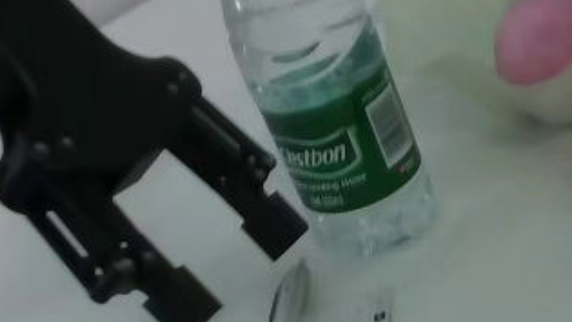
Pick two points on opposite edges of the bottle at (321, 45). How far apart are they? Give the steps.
True size ≈ 5.9 cm
Edges: (243, 80), (373, 23)
Size in pixels = √((373 − 243)² + (80 − 23)²) = 142 px
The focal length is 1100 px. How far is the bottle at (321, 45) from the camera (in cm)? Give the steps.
Distance = focal length × true size / size in pixels = 1100 × 5.9 / 142 = 45.7 cm
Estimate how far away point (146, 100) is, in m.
0.368
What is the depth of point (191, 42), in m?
0.805
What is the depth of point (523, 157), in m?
0.523
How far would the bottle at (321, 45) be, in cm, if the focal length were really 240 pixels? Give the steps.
Distance = focal length × true size / size in pixels = 240 × 5.9 / 142 = 10.0 cm
